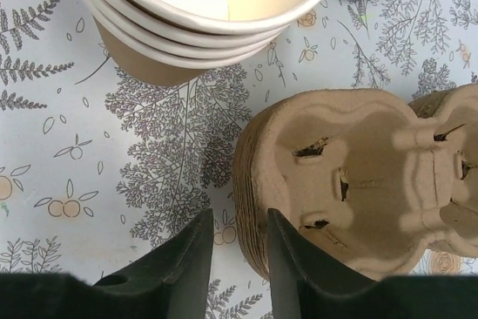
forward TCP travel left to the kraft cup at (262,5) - 6 centimeters
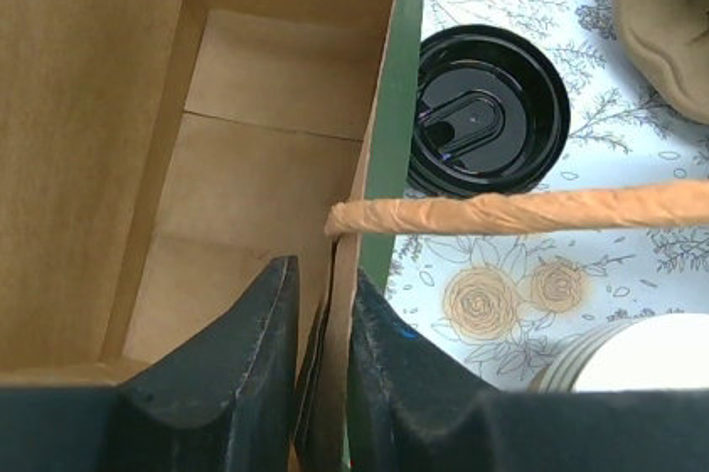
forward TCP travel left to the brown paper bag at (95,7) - 14 centimeters
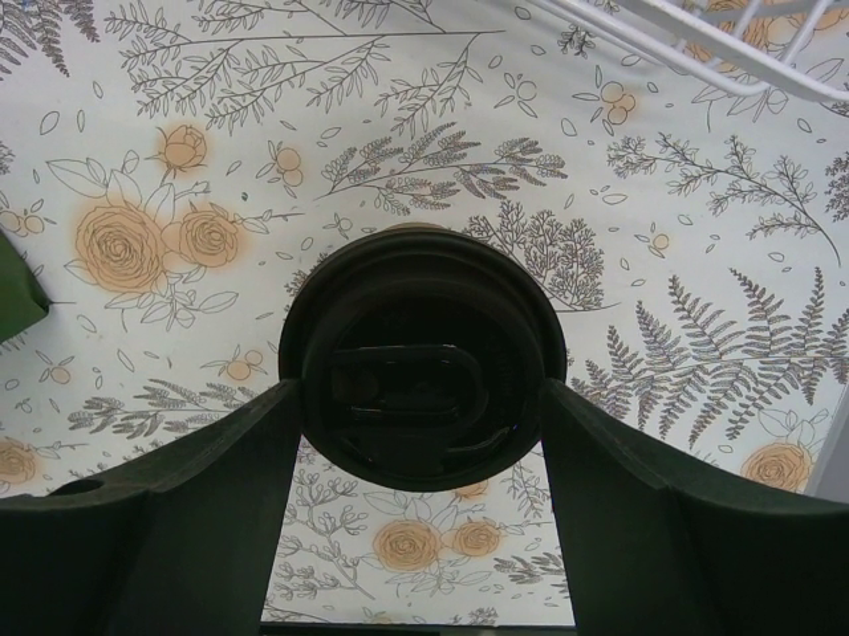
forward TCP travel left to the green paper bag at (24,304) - 7 centimeters
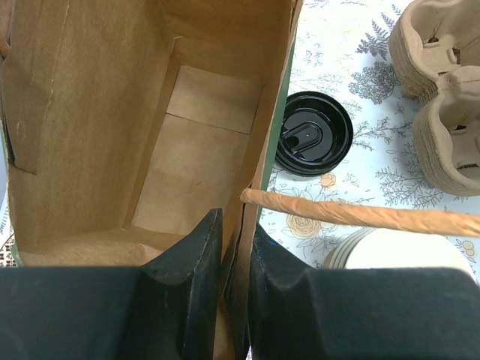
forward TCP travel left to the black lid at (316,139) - 17 centimeters
